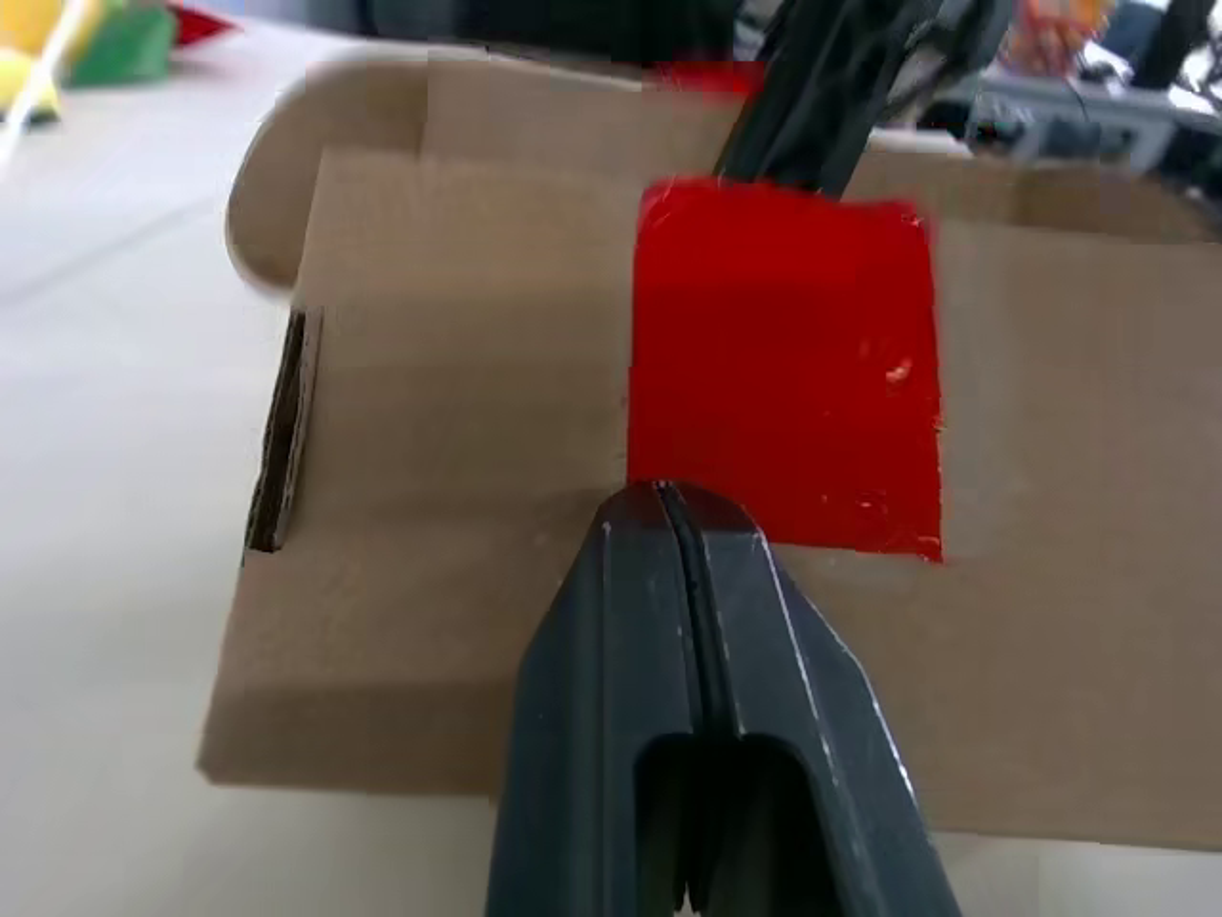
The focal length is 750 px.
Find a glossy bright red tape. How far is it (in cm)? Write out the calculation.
Position in the image: (783, 383)
Endpoints: (632, 361), (936, 374)
Size in the image = sqrt((936 - 632)**2 + (374 - 361)**2) = 304 px
Real size ~ 4.5 cm
Depth = focal length * real size / size in the image = 750 * 4.5 / 304 = 11.1 cm
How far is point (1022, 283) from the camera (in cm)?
11.8
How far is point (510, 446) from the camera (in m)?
0.102
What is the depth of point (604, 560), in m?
0.069
